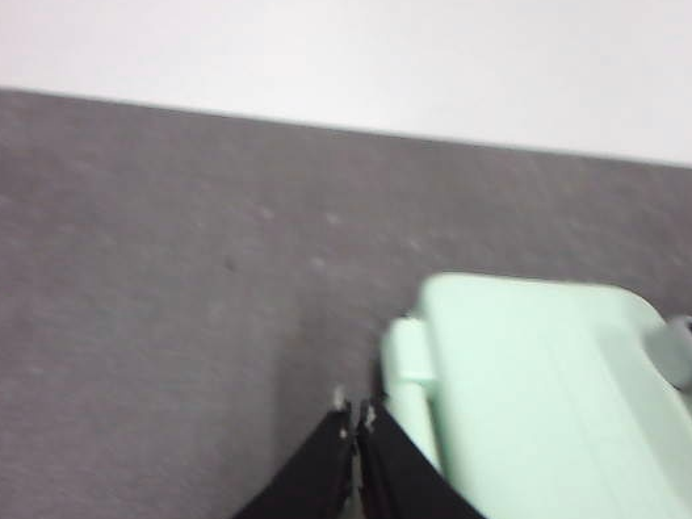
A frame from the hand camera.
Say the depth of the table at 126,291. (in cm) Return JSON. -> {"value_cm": 46.7}
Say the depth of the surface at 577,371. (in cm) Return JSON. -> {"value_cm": 34.0}
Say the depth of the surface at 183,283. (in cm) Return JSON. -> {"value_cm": 48.2}
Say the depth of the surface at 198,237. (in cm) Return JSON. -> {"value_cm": 53.1}
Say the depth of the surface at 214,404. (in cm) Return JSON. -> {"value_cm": 39.5}
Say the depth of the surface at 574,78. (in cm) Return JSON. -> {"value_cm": 71.0}
